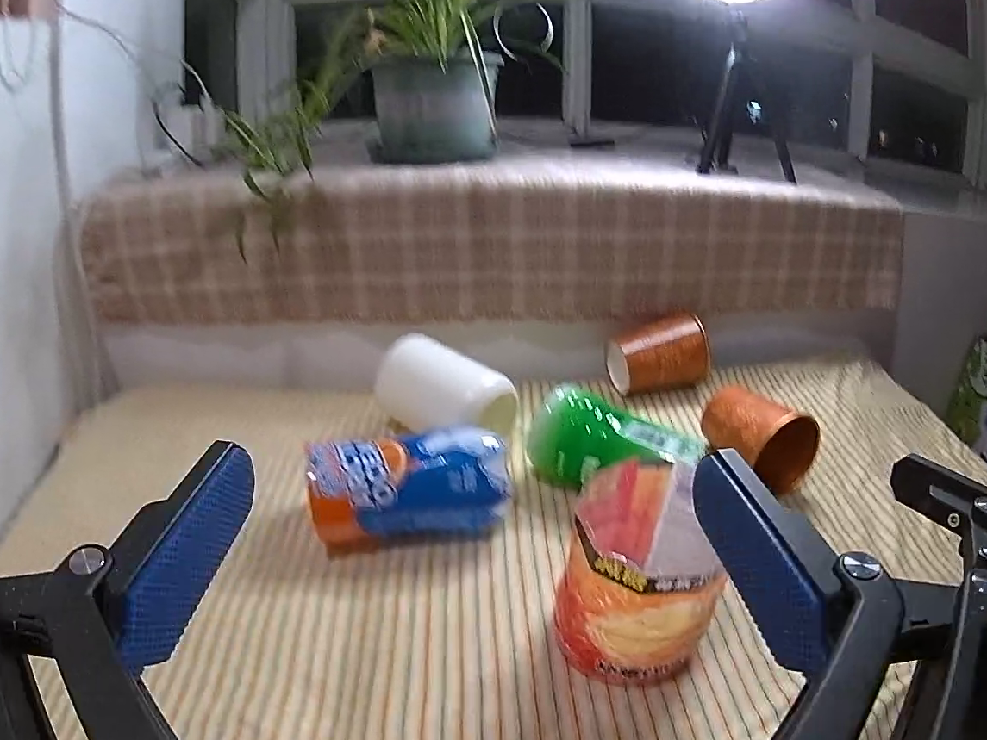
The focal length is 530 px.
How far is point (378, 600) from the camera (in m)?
0.267
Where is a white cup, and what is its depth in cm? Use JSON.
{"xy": [442, 384], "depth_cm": 37.8}
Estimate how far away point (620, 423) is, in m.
0.338
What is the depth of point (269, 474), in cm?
36.7
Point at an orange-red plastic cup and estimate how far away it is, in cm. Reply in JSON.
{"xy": [632, 582], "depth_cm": 18.1}
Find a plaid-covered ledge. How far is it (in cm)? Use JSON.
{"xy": [485, 246], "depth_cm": 46.8}
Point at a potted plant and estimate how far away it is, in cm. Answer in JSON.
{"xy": [434, 91], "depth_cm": 50.8}
